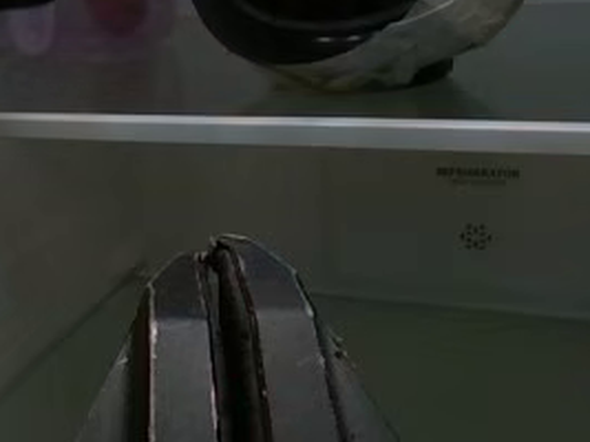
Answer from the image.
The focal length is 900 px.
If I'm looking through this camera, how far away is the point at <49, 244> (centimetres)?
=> approx. 50.3 centimeters
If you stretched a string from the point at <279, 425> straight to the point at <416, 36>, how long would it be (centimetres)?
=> approx. 24.4 centimeters
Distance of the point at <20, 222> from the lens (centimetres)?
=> approx. 47.6 centimeters
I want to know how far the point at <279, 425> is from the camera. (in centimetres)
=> approx. 7.9 centimeters
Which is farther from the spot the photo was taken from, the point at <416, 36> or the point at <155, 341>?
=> the point at <416, 36>
